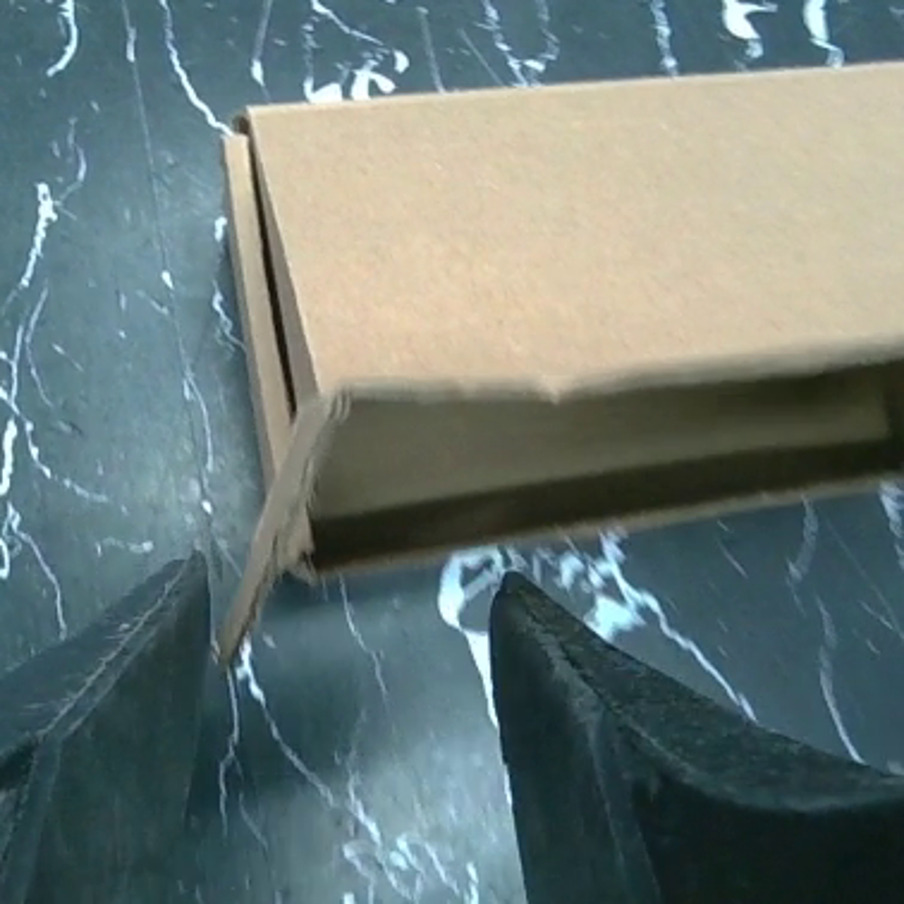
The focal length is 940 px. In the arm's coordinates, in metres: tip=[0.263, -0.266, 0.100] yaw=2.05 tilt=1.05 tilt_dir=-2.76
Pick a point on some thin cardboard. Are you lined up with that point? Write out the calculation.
Thin cardboard: pixel (546, 312)
Spot straight below the gripper: (295, 609)
Gap right in the picture ≈ 0.031 m
Gap up in the picture ≈ 0.044 m
Picture right, in the arm's axes = (cos(yaw), sin(yaw)) = (cos(2.05), sin(2.05)) = (-0.461, 0.887)
Picture up, in the arm's axes = (-sin(yaw), cos(yaw)) = (-0.887, -0.461)
Move = gap right × picture right + gap up × picture up = 0.031 × (-0.461, 0.887) + 0.044 × (-0.887, -0.461) = (-0.053, 0.007) m
Goal = tip + move = (0.263, -0.266) + (-0.053, 0.007) = (0.210, -0.259) m
Length of the move = √((-0.053)² + 0.007²) = 0.053 m
Lined up (within 0.02 m)? 0.053 ≥ 0.02, so no
